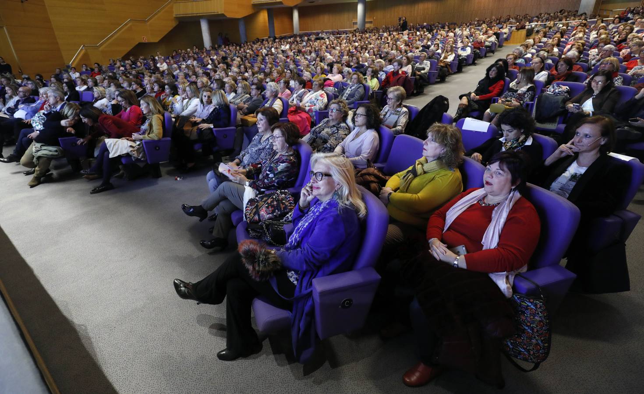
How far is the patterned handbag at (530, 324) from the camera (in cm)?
121.2
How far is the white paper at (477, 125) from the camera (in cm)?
252.3
